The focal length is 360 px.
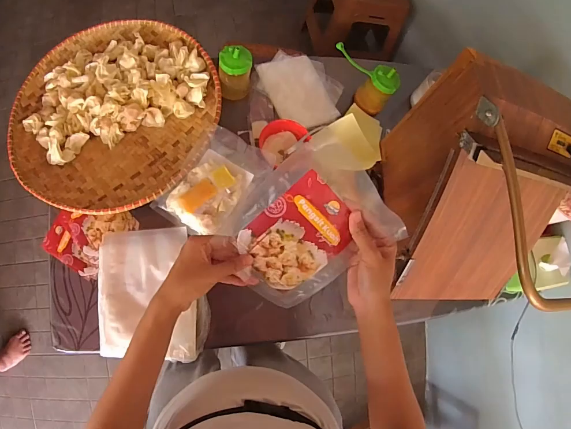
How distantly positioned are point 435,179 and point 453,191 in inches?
1.45

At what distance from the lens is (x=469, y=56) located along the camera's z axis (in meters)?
0.418

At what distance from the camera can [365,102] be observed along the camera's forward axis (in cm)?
73.2

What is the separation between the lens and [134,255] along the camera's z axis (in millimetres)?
562

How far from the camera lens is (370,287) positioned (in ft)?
1.252

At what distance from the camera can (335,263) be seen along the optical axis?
1.381 feet

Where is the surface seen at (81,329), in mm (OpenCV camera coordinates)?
(-365, 207, 543)

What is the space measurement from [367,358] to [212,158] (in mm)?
401

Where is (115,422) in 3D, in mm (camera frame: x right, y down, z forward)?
(-176, 226, 306)

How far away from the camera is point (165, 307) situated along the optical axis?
0.352 meters

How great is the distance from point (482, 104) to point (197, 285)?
1.394 feet

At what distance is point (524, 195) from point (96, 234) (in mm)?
807

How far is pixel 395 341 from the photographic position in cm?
38.0

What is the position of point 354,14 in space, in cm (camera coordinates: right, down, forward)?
(30.4, -77.2, 121.1)

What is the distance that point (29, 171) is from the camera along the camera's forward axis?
0.569 m

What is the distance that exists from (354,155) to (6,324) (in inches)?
57.20

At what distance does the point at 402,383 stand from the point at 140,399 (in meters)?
0.305

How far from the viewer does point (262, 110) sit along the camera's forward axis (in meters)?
0.702
